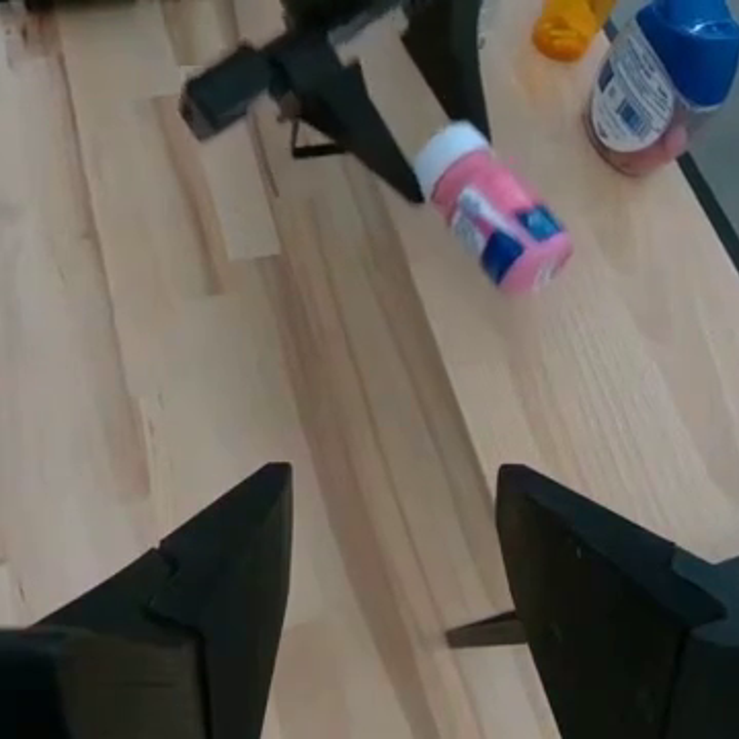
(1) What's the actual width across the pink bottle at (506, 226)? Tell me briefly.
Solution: The physical width of the pink bottle at (506, 226) comes out to 3.6 cm.
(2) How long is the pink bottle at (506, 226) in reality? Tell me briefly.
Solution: In real life, the pink bottle at (506, 226) is about 8.5 cm long.
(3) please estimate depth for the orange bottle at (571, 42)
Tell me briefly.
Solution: In this image, the depth of the orange bottle at (571, 42) is roughly 43.1 cm.
